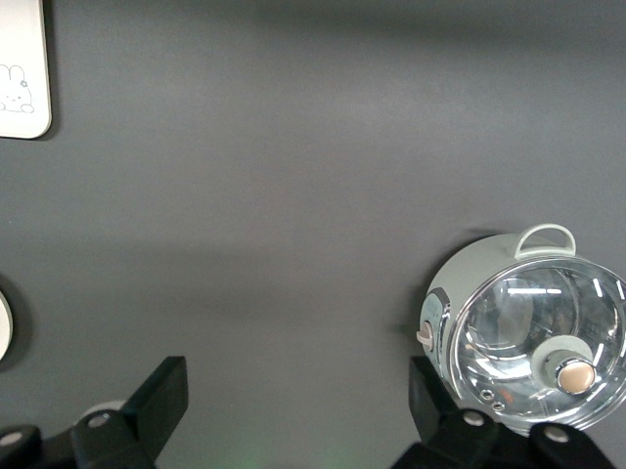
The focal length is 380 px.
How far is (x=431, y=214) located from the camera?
558 mm

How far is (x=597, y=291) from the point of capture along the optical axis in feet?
1.539

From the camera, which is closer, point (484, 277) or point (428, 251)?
point (484, 277)

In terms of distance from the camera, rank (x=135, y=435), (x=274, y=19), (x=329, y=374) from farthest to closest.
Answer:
(x=329, y=374), (x=274, y=19), (x=135, y=435)

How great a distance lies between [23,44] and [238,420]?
2.119 ft

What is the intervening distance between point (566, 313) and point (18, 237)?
2.645ft

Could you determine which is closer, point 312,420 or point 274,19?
point 274,19

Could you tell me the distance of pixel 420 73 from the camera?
0.517m

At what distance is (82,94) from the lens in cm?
52.9

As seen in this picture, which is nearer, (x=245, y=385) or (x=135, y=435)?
(x=135, y=435)

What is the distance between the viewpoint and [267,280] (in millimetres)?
584

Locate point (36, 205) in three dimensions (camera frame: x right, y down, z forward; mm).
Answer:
(-419, -46, 564)

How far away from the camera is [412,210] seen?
0.557m

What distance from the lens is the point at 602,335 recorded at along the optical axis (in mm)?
477

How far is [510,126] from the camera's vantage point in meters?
0.530

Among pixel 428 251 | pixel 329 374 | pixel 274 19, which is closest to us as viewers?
pixel 274 19

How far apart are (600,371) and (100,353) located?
727 millimetres

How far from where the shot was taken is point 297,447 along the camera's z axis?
646 millimetres

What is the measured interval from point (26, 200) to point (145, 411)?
595 mm

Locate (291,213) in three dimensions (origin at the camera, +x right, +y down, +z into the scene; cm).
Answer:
(-3.5, -3.3, 56.1)

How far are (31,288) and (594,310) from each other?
813mm

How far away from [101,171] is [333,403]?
513 millimetres

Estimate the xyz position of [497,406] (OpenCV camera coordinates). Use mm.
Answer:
(226, 212, 466)
